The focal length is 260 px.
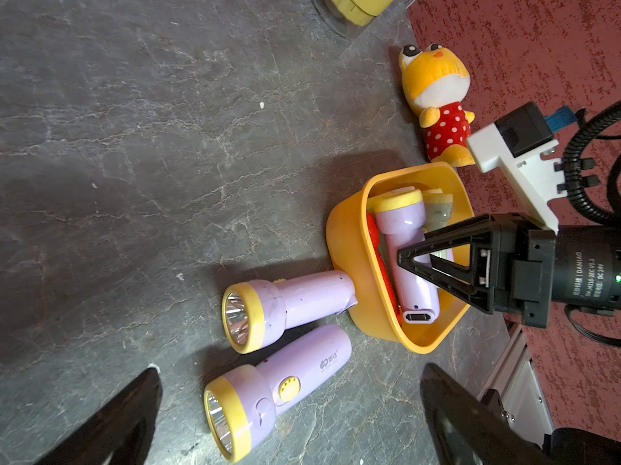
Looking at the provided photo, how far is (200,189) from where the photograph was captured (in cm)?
20.9

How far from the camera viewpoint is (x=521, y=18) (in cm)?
50.4

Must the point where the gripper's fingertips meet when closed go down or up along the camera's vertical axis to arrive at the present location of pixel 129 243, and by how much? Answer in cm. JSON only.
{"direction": "up", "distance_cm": 4.2}

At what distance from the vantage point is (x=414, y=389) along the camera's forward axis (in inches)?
13.00

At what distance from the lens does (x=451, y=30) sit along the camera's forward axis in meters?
0.581

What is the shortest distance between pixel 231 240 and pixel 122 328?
94 millimetres

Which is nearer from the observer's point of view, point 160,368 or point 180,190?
point 160,368

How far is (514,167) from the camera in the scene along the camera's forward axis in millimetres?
206

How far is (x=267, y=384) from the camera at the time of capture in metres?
0.170

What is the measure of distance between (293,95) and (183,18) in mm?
125

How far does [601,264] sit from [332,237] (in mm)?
191

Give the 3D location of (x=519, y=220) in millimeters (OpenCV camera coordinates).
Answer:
(160, -9, 215)

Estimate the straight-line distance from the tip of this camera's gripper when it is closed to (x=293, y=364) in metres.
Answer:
0.102

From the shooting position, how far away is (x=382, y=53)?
463mm

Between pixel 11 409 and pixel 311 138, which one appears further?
pixel 311 138

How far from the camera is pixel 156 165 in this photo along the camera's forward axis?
0.191 meters

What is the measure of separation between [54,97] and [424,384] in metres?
0.256

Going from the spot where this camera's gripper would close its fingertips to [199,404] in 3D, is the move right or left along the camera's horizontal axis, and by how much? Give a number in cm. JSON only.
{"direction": "left", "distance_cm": 7.1}

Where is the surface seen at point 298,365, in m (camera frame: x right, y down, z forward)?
(-0.010, 0.091, 0.191)

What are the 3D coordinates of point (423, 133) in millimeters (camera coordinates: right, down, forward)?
(202, -169, 489)

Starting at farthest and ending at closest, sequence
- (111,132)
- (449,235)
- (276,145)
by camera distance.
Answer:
(276,145) > (449,235) > (111,132)

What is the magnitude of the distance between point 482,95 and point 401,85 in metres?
0.205

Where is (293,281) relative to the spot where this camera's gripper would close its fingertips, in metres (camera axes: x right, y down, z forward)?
(-0.007, -0.013, 0.117)

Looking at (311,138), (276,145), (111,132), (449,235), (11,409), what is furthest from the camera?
(311,138)

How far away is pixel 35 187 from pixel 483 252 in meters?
0.306

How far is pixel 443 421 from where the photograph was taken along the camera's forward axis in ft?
0.283

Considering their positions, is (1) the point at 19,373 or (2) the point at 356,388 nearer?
(1) the point at 19,373
